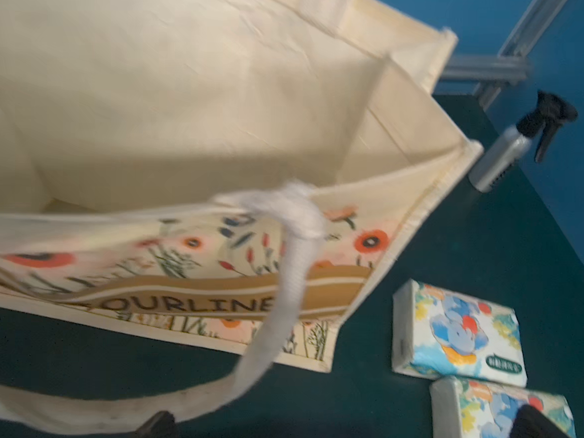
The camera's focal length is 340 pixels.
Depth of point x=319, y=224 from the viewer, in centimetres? 12.8 cm
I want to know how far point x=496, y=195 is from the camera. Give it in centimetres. 51.9 cm
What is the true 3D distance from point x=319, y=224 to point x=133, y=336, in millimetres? 296 mm
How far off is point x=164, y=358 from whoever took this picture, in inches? 13.8 in
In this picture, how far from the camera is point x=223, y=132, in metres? 0.321 m
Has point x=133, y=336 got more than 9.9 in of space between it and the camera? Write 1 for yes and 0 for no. 1
